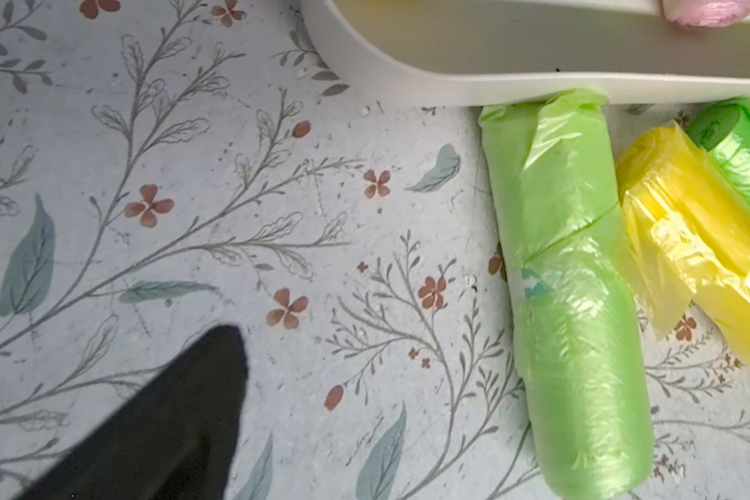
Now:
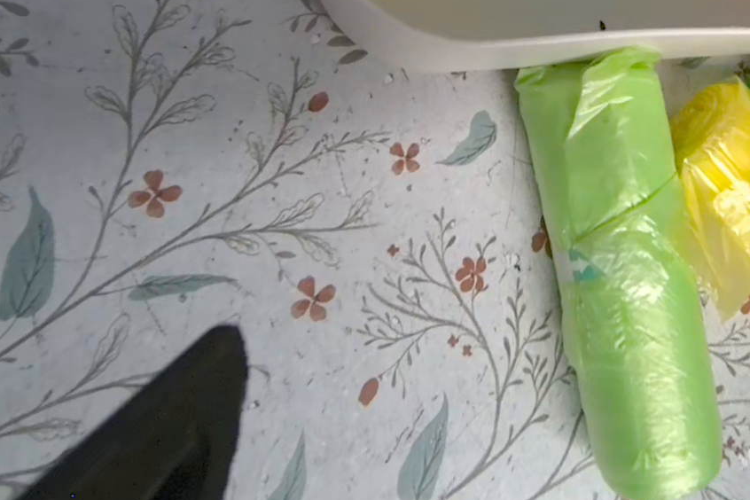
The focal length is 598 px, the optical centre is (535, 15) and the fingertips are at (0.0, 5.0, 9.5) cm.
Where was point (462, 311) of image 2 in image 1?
[422, 326]
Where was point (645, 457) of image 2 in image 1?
[584, 457]
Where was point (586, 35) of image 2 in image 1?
[542, 74]
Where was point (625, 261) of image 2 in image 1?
[571, 278]
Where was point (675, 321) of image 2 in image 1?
[614, 333]
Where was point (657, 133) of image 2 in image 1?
[602, 166]
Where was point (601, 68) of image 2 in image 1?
[555, 106]
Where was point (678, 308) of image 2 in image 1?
[616, 322]
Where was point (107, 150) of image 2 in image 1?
[109, 163]
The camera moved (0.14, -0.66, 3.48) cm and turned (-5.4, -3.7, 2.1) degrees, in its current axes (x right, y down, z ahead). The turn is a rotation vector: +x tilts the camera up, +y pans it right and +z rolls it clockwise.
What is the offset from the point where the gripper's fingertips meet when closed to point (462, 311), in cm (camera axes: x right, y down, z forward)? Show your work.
In image 1: (422, 326)
Lens distortion: small
Corrected for the turn = (422, 326) rotated by (5.4, 3.7, -2.1) degrees = (475, 258)
Parallax in y = 258 - 311 = -53 px
Pixels from centre = 258 - 15 = 243 px
Depth = (focal length × move down - pixels from centre × move ahead) / parallax = (598 × (-0.66) - 243 × 3.48) / (-53) = (-394.68 - 845.64) / (-53) = -1240.32 / (-53) = 23.4 cm
Right of the camera ≈ -2.9 cm
Down from the camera ≈ 10.9 cm
From the fingertips = (right, down, depth) - fingertips = (-2.9, 10.9, 23.4) - (0.0, 5.0, 9.5) = (-2.9, 5.9, 13.9) cm
Between the fingers? no
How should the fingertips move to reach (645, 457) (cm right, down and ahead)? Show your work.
In image 1: (584, 457)
Lens distortion: small
Corrected for the turn = (584, 457) rotated by (5.4, 3.7, -2.1) degrees = (633, 376)
Parallax in y = 376 - 457 = -81 px
Pixels from centre = 376 - 15 = 361 px
Depth = (focal length × move down - pixels from centre × move ahead) / parallax = (598 × (-0.66) - 361 × 3.48) / (-81) = (-394.68 - 1256.28) / (-81) = -1650.96 / (-81) = 20.4 cm
Right of the camera ≈ 3.8 cm
Down from the camera ≈ 14.1 cm
From the fingertips = (right, down, depth) - fingertips = (3.8, 14.1, 20.4) - (0.0, 5.0, 9.5) = (3.8, 9.1, 10.9) cm
Between the fingers? no
